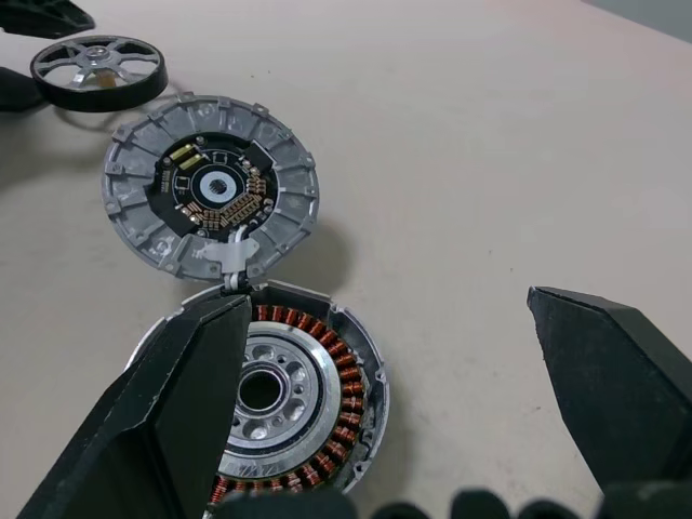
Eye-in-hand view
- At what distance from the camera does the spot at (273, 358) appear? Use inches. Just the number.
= 6.5
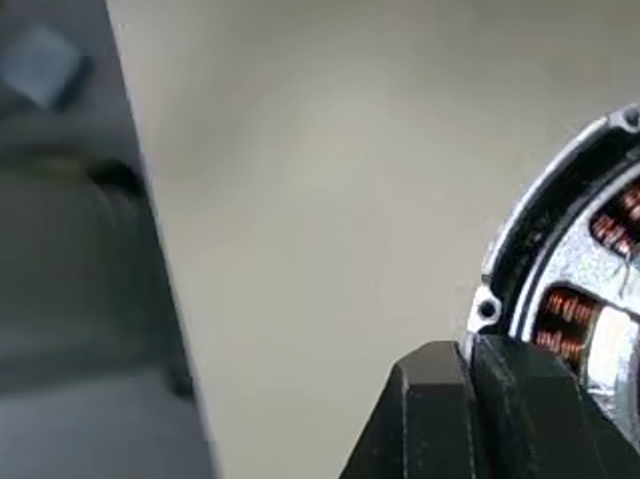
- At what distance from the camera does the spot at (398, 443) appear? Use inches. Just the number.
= 2.8
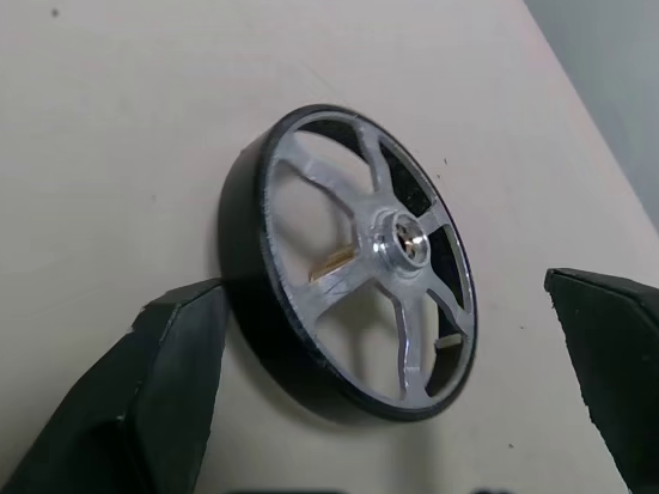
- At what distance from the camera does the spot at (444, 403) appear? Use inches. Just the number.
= 5.2
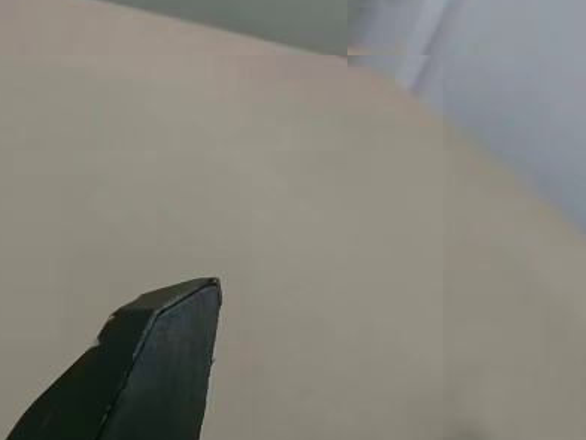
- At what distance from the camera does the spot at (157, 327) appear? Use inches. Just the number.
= 3.1
